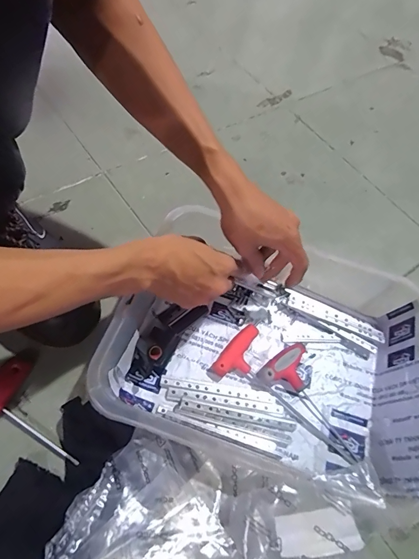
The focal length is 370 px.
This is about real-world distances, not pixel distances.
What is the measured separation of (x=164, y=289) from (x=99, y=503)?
0.652ft

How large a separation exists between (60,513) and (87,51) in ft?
1.38

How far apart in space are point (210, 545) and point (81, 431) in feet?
0.55

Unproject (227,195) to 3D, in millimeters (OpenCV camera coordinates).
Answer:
(18, -84, 368)

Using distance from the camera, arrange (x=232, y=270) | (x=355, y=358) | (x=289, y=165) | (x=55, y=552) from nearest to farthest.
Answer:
1. (x=55, y=552)
2. (x=232, y=270)
3. (x=355, y=358)
4. (x=289, y=165)

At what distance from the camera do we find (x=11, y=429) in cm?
38.1

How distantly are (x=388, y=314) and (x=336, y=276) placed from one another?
0.270 ft

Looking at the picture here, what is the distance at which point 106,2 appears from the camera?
31.2 centimetres

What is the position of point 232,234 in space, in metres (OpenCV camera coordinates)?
(0.025, -0.049, 0.402)

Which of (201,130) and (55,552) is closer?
(55,552)

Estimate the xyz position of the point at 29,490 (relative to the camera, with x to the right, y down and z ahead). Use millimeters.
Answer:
(-166, 195, 339)

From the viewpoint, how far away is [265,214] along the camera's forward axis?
383mm

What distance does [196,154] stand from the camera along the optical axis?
1.194 feet

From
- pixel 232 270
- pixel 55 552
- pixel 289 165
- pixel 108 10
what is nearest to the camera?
pixel 55 552

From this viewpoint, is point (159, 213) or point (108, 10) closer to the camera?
point (108, 10)

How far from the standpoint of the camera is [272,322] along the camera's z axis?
482mm

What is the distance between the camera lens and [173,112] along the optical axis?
34.5cm

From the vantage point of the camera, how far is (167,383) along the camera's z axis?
42.0cm

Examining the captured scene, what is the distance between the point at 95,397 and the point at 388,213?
21.54 inches

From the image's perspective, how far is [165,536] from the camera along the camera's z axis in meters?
0.30

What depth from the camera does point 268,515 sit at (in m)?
0.32

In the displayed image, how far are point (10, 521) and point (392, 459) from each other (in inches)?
14.34

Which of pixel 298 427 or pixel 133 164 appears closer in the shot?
pixel 298 427
